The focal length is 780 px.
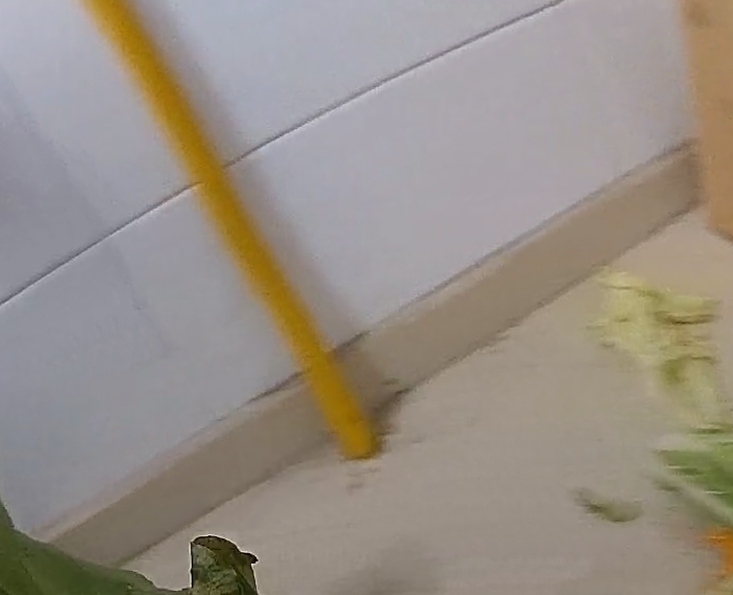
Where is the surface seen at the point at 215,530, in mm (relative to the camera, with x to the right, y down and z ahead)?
(-84, 131, 421)

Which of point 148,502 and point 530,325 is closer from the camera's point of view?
point 148,502

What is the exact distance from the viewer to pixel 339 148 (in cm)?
43.8

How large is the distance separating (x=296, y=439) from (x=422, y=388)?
0.269ft

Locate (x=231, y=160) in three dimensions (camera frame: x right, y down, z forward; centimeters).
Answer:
(-7.0, -7.5, 41.5)

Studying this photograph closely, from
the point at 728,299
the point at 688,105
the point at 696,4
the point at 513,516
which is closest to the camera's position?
the point at 513,516

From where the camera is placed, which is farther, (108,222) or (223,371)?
(223,371)

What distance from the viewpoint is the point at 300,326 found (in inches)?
16.53

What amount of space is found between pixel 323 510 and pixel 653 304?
0.22 m

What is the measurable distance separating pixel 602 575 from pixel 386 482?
139mm

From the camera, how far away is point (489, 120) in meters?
0.47

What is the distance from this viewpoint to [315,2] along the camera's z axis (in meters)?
0.41

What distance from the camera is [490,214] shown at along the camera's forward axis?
1.594 ft

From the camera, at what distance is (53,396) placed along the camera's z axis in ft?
1.33

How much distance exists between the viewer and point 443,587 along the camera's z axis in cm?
32.1

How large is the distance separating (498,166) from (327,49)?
0.13m

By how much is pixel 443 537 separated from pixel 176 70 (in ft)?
0.88

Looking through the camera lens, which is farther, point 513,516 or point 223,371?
point 223,371

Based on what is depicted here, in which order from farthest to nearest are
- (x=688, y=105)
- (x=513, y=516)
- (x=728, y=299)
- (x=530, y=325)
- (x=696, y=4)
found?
(x=688, y=105) > (x=530, y=325) > (x=728, y=299) > (x=696, y=4) > (x=513, y=516)

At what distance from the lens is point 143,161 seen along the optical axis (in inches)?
15.60

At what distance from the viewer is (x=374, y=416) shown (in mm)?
459

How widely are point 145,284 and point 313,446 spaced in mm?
136

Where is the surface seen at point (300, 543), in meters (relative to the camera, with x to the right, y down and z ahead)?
(-0.032, 0.124, 0.384)
